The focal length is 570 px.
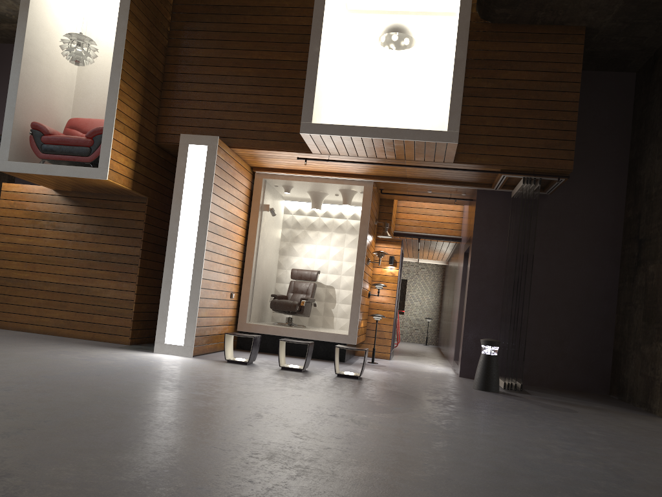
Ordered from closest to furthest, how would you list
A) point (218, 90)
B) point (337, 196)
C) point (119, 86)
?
point (119, 86) → point (218, 90) → point (337, 196)

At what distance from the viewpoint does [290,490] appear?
2778mm

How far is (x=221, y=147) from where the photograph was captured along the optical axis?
8151 mm

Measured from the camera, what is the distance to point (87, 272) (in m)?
8.68

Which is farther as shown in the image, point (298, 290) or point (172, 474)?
point (298, 290)

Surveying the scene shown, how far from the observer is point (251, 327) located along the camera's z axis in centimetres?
954

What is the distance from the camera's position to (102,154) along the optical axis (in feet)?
24.6

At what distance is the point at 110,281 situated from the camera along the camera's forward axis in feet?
28.3

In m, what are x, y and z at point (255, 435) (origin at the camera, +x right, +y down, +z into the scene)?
(-0.50, 1.05, 3.82)

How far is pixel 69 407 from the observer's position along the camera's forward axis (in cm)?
404

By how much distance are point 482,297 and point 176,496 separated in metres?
7.35

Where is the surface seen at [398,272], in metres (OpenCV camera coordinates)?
(1.29, -0.08, 10.97)

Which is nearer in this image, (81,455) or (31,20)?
(81,455)

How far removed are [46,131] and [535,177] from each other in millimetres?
6761

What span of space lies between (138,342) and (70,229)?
2.02 meters

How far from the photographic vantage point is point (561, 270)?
9.01m

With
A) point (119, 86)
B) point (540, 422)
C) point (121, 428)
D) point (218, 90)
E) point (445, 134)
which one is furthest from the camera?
point (218, 90)

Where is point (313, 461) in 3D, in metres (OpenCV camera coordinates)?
(-0.10, 1.07, 3.33)

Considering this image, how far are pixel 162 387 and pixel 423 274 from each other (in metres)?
14.2

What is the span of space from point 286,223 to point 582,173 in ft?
17.6

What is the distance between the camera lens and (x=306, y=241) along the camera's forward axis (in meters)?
11.2

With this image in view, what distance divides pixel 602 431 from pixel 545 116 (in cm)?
437

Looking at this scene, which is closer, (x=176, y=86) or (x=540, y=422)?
(x=540, y=422)
